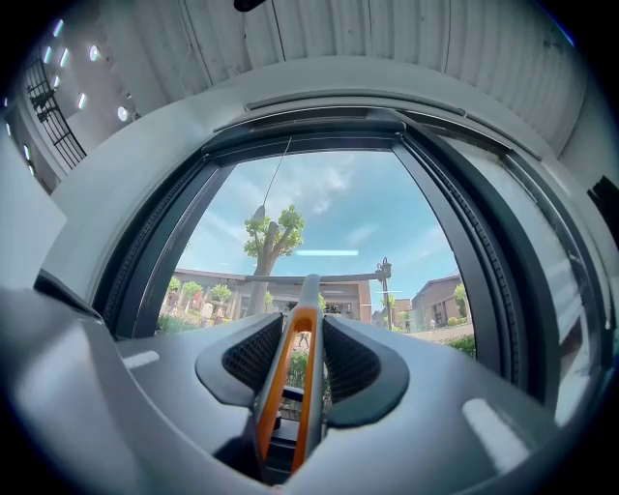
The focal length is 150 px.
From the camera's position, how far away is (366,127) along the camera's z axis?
0.410 meters

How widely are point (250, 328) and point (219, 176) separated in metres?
0.719

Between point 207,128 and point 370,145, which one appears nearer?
point 370,145

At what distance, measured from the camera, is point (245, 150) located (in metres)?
0.485

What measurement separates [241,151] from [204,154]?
19.6cm

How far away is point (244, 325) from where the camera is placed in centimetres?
7.3

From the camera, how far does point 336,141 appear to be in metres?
0.447

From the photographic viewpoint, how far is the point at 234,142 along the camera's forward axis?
0.479 meters

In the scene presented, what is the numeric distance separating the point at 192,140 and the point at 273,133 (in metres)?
0.401

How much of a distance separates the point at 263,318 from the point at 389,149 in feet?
2.191

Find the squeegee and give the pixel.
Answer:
(289, 367)

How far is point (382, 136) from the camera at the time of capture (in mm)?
410

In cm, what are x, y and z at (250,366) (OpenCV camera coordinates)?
(-2.9, 6.5, 6.0)

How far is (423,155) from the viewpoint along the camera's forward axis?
1.007ft

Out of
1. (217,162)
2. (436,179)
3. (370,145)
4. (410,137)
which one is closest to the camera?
(436,179)

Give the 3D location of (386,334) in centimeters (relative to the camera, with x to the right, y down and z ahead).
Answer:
(4.3, 4.8, 6.5)

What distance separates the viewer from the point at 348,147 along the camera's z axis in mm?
477

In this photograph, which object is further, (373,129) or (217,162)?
(217,162)
